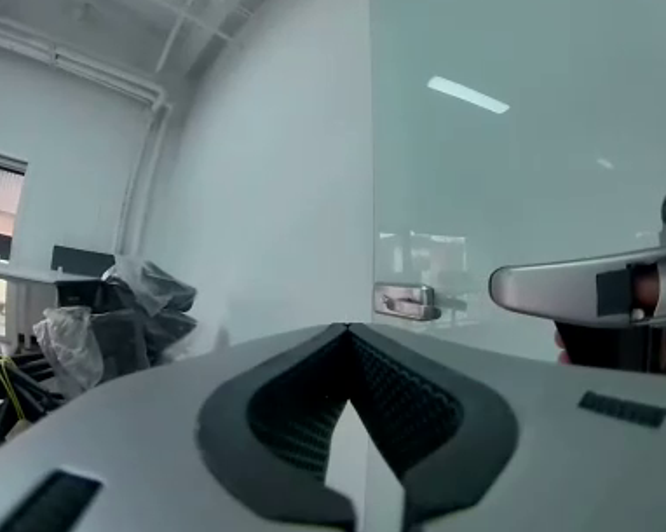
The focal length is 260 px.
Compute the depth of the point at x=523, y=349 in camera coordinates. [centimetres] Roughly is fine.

39

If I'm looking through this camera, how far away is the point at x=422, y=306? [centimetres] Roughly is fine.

56

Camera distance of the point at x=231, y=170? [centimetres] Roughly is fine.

151

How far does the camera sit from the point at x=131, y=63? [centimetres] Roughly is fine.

210

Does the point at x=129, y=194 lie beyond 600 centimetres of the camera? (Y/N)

N.

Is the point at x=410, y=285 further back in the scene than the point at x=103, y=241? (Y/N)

N.

